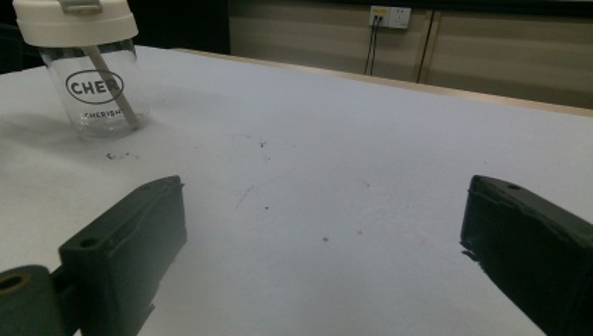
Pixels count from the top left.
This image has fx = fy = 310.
Is there a wall socket in view?
yep
Can you tell how far pixel (414,104) is from the camera in centimetres? Round it.
approximately 36 cm
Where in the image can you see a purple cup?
I can't see the purple cup here.
Of pixel (427,263) and pixel (519,179), which is a longer way from the camera?
pixel (519,179)
